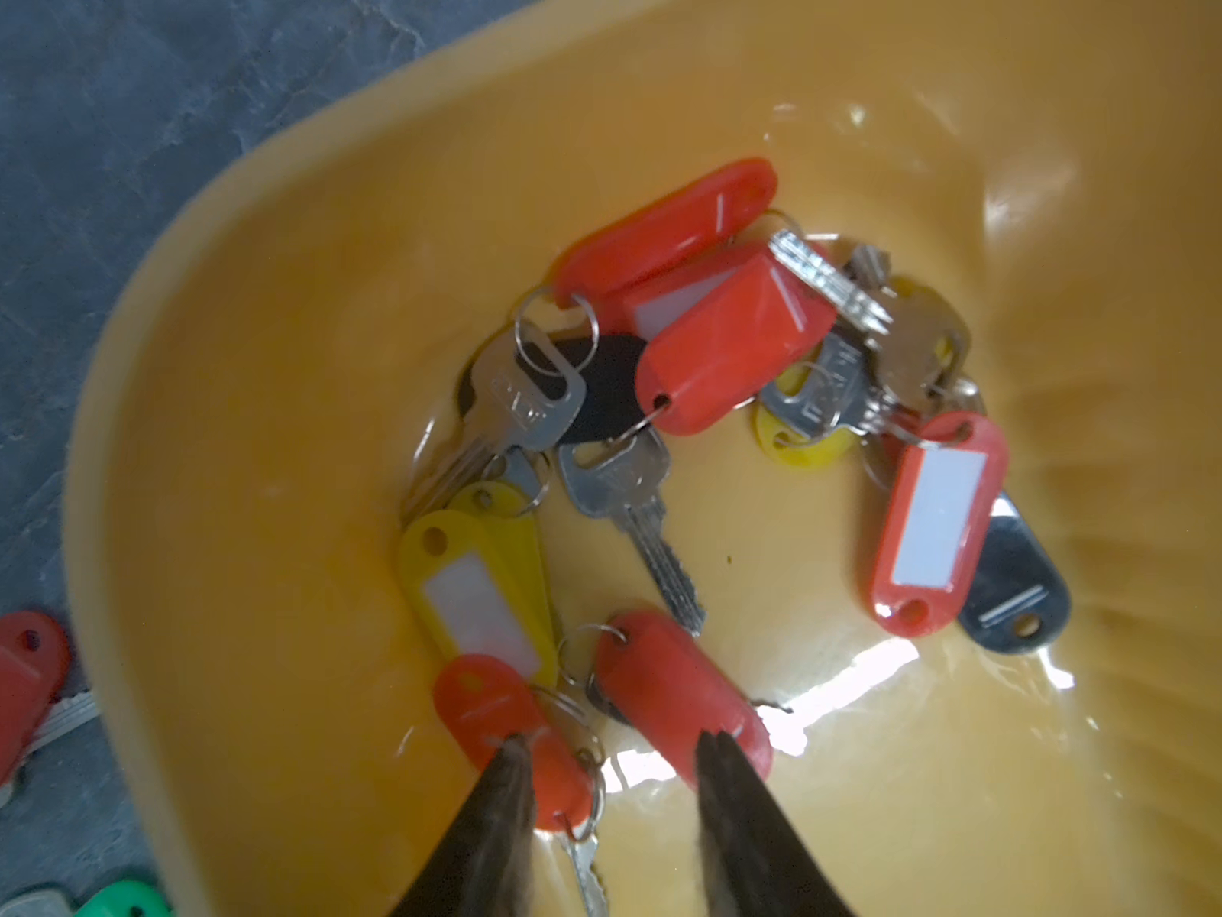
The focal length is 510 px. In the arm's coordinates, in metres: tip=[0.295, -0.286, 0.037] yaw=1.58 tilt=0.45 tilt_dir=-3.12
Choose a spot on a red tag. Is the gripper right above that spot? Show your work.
Red tag: pixel (489, 708)
Going straight down, the gripper lands at: (615, 696)
Error right in the picture ≈ -0.028 m
Error up in the picture ≈ -0.001 m
Picture right, in the arm's axes = (cos(yaw), sin(yaw)) = (cos(1.58), sin(1.58)) = (-0.009, 1.000)
Picture up, in the arm's axes = (-sin(yaw), cos(yaw)) = (-1.000, -0.009)
Move = error right × picture right + error up × picture up = -0.028 × (-0.009, 1.000) + (-0.001) × (-1.000, -0.009) = (0.001, -0.028) m
New position = tip + move = (0.295, -0.286) + (0.001, -0.028) = (0.296, -0.314) m
Length of the move = √(0.001² + (-0.028)²) = 0.028 m
Lined up (within 0.02 m)? 0.028 ≥ 0.02, so no
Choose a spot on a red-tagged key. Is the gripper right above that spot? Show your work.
Red-tagged key: pixel (661, 679)
Going straight down, the gripper lands at: (615, 696)
Error right in the picture ≈ 0.011 m
Error up in the picture ≈ 0.004 m
Picture right, in the arm's axes = (cos(yaw), sin(yaw)) = (cos(1.58), sin(1.58)) = (-0.009, 1.000)
Picture up, in the arm's axes = (-sin(yaw), cos(yaw)) = (-1.000, -0.009)
Move = error right × picture right + error up × picture up = 0.011 × (-0.009, 1.000) + 0.004 × (-1.000, -0.009) = (-0.004, 0.011) m
New position = tip + move = (0.295, -0.286) + (-0.004, 0.011) = (0.291, -0.275) m
Length of the move = √((-0.004)² + 0.011²) = 0.012 m
Lined up (within 0.02 m)? 0.012 < 0.02, so yes
